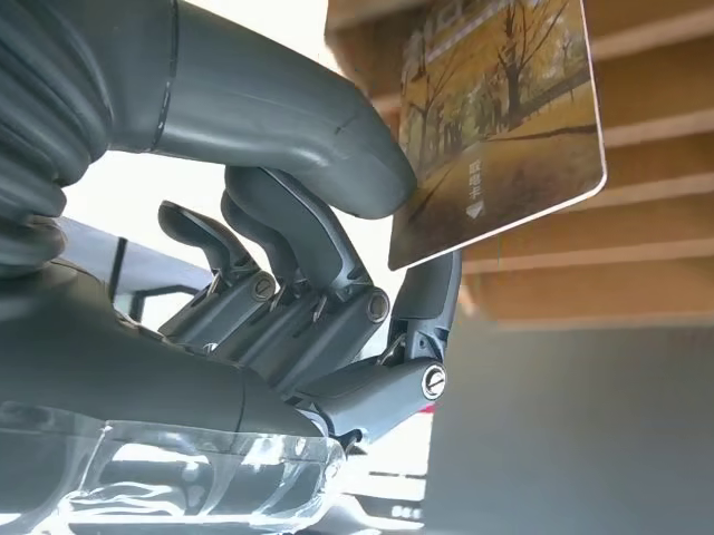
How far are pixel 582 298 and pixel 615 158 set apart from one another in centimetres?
6.7

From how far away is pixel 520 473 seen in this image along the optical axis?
11.94 inches

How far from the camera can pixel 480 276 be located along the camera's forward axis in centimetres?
23.5

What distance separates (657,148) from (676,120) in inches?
0.97

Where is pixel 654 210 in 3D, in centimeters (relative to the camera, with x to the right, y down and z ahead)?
(11.2, -2.2, 17.7)

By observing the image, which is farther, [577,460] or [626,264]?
[577,460]

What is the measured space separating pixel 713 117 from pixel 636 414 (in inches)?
8.30

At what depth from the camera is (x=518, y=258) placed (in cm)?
19.9

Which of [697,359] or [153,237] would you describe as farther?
[153,237]

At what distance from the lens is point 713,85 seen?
0.432ft

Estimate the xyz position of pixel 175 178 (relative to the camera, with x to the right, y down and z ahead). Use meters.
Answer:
(-0.149, -0.073, 0.424)

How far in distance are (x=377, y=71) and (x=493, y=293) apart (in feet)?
0.389

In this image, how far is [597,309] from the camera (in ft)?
0.666

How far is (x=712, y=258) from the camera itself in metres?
0.186

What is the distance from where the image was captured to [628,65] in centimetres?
14.8

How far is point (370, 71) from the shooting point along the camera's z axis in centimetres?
15.9

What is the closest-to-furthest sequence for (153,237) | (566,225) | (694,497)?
(566,225), (694,497), (153,237)
